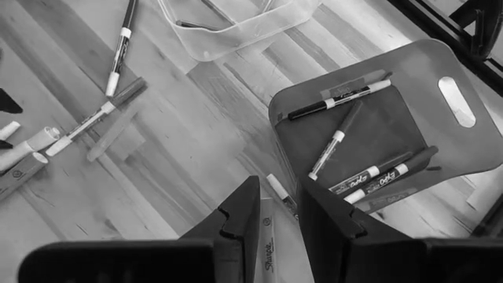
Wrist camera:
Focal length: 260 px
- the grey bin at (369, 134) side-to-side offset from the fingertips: Right by 13cm.
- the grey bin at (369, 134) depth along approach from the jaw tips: 20cm.
